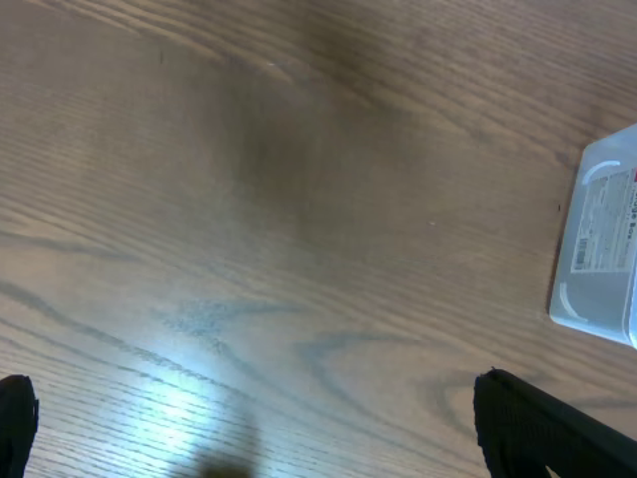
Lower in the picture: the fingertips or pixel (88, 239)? the fingertips
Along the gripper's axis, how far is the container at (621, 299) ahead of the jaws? about 16.5 centimetres
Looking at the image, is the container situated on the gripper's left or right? right
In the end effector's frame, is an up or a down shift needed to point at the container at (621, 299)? down
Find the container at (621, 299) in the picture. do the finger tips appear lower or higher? lower
